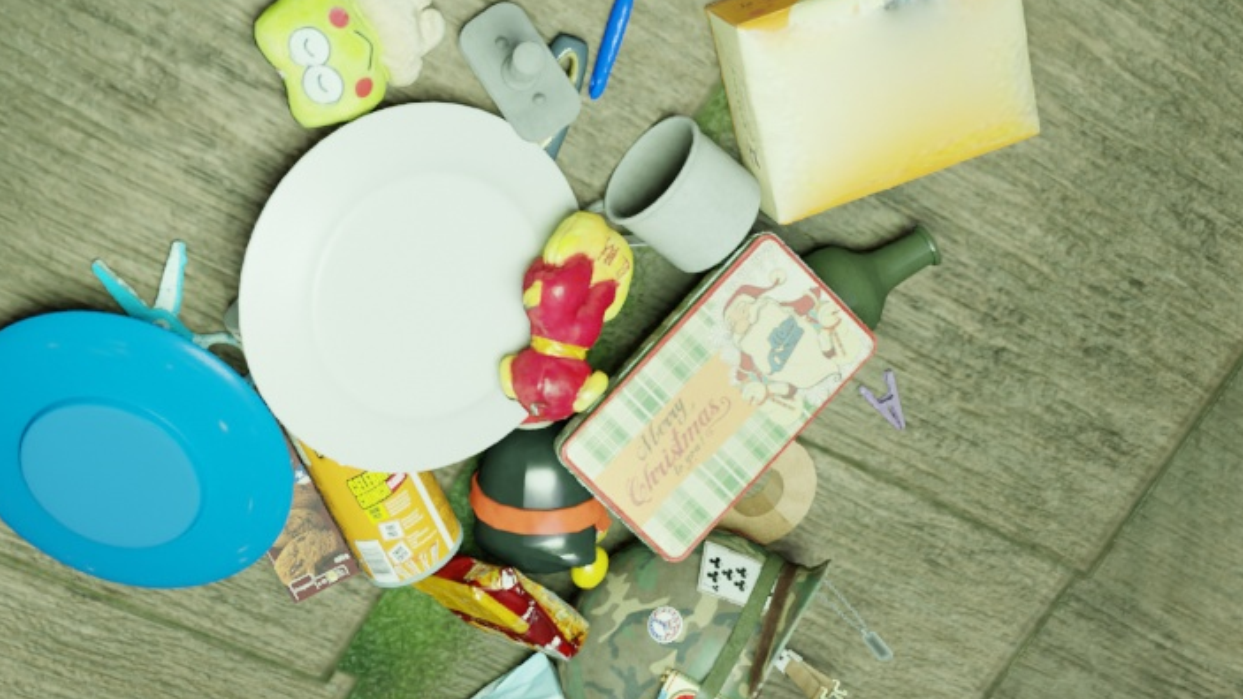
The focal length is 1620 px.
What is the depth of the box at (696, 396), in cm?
106.8
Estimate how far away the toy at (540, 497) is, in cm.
112.1
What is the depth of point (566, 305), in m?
1.005
